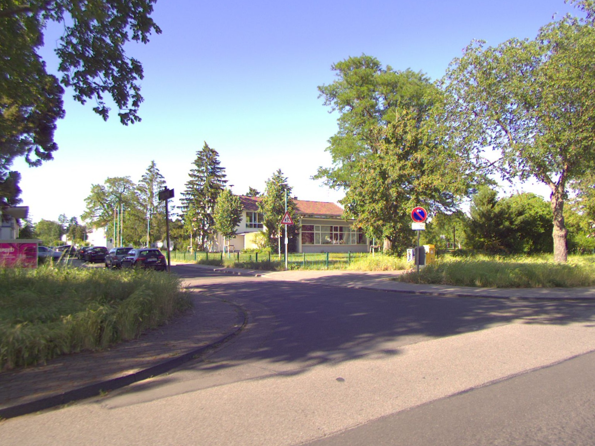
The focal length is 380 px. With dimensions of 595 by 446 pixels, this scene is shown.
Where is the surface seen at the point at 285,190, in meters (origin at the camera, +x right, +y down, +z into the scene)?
(-0.98, -2.58, 31.43)

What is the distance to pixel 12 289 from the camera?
7161 mm

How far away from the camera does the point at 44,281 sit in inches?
307

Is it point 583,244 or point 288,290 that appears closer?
point 288,290

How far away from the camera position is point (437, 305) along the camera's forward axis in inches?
354

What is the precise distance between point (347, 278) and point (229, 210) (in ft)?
67.4

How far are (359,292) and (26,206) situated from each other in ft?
103

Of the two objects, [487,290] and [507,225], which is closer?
[487,290]

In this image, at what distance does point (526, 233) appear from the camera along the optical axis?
104 ft

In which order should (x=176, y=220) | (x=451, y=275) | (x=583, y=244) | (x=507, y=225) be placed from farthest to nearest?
(x=176, y=220), (x=583, y=244), (x=507, y=225), (x=451, y=275)

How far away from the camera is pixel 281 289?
1223 centimetres

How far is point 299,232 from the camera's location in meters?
46.3

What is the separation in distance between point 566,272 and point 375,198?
10941mm

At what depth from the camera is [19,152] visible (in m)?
14.8

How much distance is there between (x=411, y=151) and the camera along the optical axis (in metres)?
23.7

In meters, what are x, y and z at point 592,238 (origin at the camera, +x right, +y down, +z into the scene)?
(28.76, 1.45, 39.09)

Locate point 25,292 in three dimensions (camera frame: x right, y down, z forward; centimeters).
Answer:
(-528, 130, 709)

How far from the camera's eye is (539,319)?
7677mm

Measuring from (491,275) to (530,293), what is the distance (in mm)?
2111

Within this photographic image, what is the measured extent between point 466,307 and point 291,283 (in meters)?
6.46

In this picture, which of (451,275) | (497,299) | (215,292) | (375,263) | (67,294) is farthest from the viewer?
(375,263)

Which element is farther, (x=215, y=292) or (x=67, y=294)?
(x=215, y=292)

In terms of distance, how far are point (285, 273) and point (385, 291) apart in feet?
25.3
